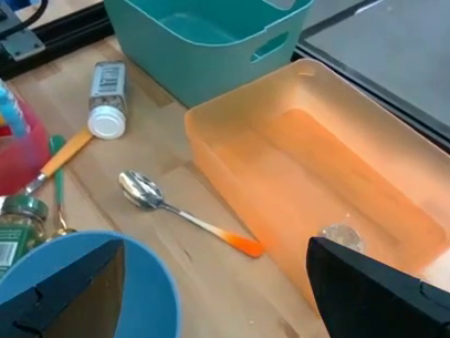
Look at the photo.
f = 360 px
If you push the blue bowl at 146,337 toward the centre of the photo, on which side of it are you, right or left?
Left
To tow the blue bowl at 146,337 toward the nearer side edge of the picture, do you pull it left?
Yes
